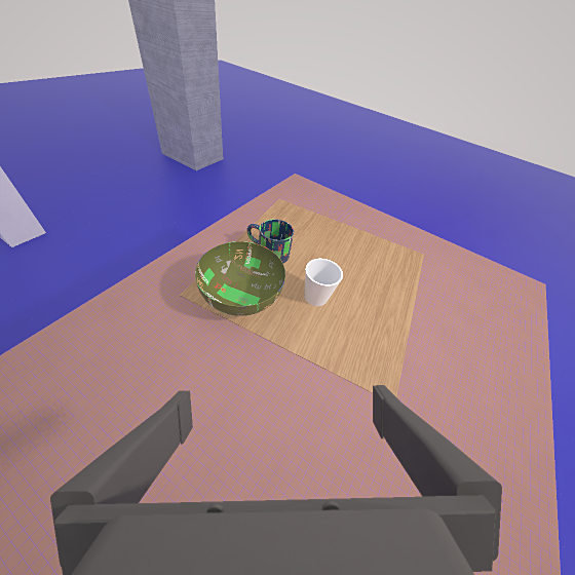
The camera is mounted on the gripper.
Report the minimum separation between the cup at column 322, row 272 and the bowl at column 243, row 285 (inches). 1.5
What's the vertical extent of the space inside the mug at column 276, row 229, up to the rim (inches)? 2.5
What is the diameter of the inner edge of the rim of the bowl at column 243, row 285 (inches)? 6.4
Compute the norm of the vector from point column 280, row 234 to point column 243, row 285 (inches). 6.5
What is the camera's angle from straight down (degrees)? 41
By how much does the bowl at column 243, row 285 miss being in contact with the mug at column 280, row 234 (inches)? 1.1
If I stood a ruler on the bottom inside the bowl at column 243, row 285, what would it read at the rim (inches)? 2.8
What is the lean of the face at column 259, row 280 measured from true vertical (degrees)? 57
